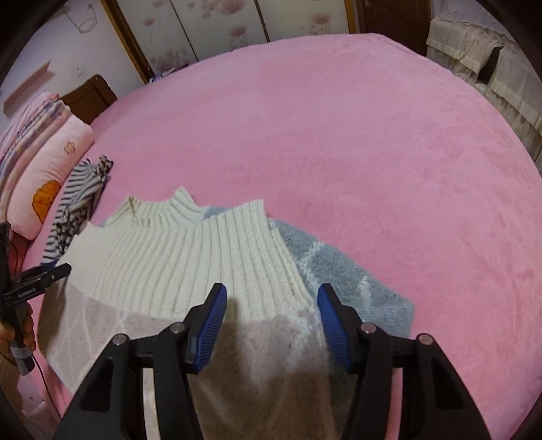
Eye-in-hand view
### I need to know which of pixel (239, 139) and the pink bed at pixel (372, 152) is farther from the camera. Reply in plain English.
As for pixel (239, 139) and the pink bed at pixel (372, 152), the farther away is pixel (239, 139).

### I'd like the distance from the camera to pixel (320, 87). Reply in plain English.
From where the picture was taken, pixel (320, 87) is about 293 mm away.

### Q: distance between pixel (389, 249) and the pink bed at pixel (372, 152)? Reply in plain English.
The estimated distance from the pink bed at pixel (372, 152) to pixel (389, 249) is 110 mm.

